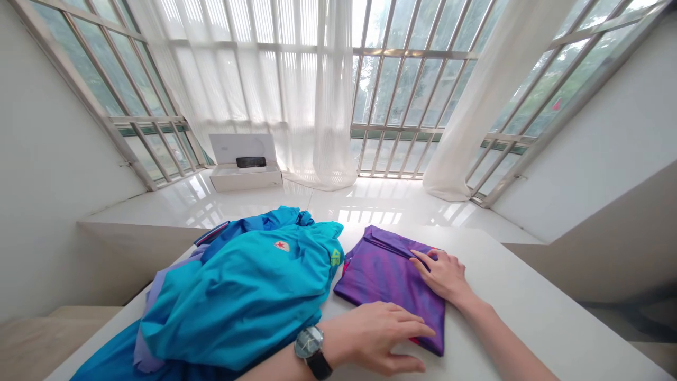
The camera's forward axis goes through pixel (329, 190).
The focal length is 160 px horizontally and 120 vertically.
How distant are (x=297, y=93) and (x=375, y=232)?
36.96 inches

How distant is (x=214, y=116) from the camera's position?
942 mm

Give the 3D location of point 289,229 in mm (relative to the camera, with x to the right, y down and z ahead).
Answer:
(-112, 146, 460)

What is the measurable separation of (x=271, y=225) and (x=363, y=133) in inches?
34.86

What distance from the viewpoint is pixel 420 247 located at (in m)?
0.48

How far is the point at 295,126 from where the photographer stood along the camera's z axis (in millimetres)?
931

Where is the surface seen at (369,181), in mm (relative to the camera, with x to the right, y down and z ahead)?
(301, -80, 1223)

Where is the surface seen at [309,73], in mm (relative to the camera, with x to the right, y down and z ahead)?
(-95, -730, 780)

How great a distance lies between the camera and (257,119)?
0.94 m

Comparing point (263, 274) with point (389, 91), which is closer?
point (263, 274)

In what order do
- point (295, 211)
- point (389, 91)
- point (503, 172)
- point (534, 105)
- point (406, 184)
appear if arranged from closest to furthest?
point (295, 211) → point (534, 105) → point (503, 172) → point (389, 91) → point (406, 184)

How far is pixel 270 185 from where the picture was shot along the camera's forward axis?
98.5 cm

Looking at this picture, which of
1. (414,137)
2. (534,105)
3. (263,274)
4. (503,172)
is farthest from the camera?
(414,137)

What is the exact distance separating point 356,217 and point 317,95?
120.1cm

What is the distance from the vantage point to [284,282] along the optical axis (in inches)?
11.12

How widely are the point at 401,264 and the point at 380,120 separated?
945mm

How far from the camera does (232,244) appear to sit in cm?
32.8

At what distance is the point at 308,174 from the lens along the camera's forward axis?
106.6 centimetres

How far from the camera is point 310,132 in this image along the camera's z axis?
36.01 inches

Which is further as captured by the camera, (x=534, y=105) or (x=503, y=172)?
(x=503, y=172)

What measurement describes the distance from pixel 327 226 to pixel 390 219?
45.31 inches

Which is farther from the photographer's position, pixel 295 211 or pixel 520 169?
pixel 520 169

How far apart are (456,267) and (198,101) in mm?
1425
